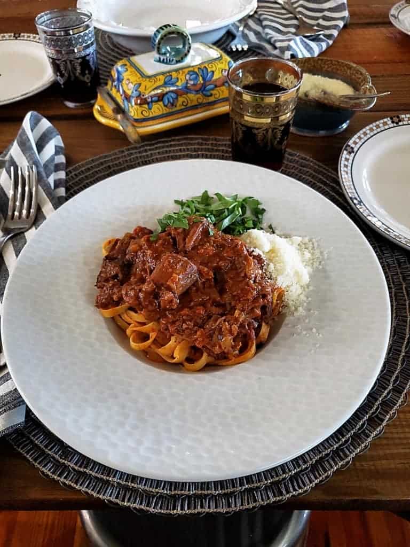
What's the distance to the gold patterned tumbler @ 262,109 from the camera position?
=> Roughly 0.700 metres from the viewpoint.
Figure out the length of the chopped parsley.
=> 0.098 metres.
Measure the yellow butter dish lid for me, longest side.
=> Somewhere around 0.159 metres.
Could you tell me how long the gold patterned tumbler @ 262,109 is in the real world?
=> Probably 0.107 metres.
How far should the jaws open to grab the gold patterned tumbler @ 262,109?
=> It measures about 0.063 metres.
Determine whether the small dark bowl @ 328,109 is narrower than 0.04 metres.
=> no
